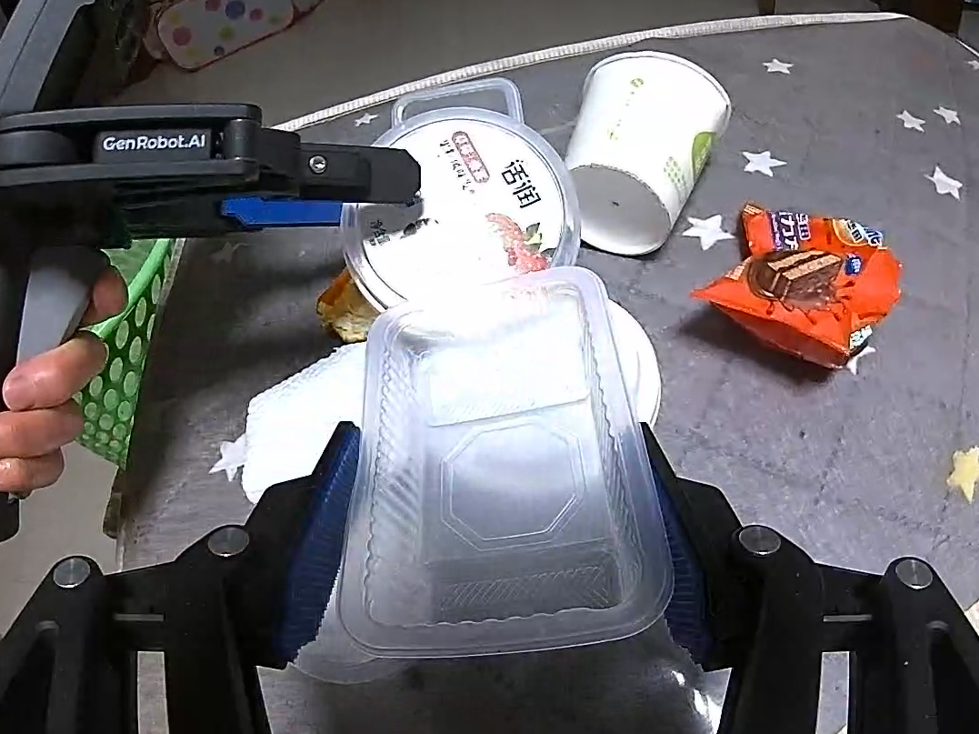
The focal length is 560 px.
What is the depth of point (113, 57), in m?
0.143
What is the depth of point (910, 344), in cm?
19.6
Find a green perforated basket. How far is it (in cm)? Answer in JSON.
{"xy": [108, 403], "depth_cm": 37.5}
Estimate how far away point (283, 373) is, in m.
0.248
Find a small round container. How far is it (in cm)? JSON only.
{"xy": [492, 214], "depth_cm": 20.9}
